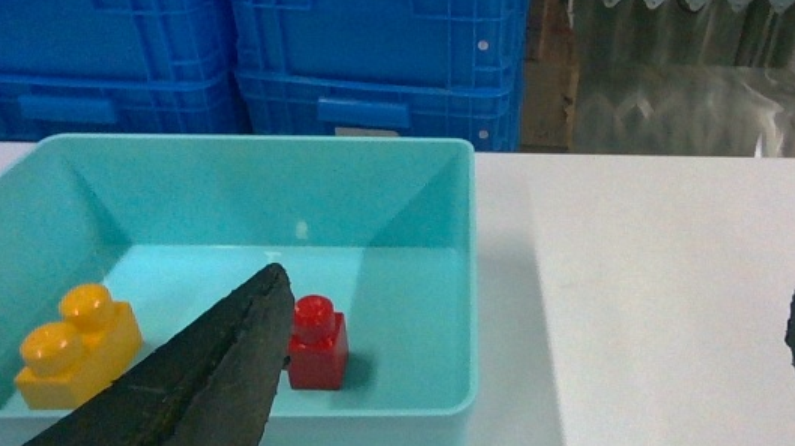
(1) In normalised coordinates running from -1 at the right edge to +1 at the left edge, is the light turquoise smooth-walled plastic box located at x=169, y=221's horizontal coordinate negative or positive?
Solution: positive
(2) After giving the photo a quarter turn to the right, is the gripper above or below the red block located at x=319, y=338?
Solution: below
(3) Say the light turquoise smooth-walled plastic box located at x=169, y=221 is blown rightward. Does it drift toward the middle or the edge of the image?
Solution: the middle
